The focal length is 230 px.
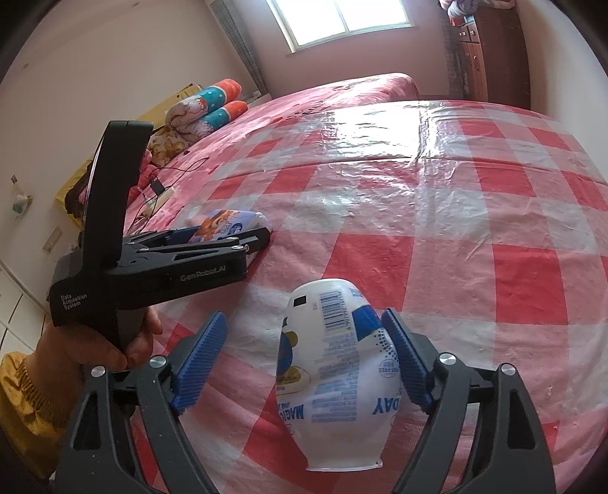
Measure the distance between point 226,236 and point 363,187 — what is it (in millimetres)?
122

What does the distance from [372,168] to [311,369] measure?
0.191 m

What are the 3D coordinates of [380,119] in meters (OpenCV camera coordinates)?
(0.106, -0.190, 0.287)

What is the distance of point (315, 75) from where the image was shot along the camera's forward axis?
208.6cm

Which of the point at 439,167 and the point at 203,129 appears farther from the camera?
the point at 203,129

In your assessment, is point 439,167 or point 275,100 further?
point 275,100

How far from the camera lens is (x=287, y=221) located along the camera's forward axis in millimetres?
206

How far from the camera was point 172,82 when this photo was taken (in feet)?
5.565

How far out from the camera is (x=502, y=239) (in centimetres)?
11.4

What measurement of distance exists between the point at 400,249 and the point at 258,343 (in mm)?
108

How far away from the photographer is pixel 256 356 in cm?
13.2

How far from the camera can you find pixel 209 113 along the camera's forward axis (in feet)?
5.273

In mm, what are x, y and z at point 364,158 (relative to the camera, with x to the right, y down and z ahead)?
(62, -99, 230)

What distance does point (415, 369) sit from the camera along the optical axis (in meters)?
0.071

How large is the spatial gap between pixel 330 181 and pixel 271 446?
22.1 cm

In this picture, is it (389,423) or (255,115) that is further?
(255,115)

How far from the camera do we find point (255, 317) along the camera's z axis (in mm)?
152
